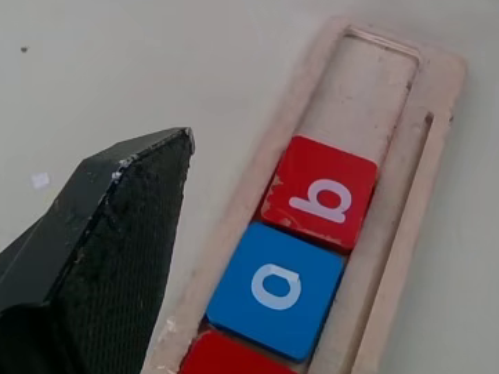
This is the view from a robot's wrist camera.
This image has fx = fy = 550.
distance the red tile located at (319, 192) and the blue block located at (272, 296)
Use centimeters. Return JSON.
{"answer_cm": 3.6}
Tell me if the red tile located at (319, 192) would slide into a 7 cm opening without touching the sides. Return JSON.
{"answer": true}
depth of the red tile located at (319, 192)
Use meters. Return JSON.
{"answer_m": 0.175}
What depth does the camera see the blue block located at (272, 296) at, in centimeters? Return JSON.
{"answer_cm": 15.6}
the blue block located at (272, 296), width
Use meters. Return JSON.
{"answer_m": 0.032}
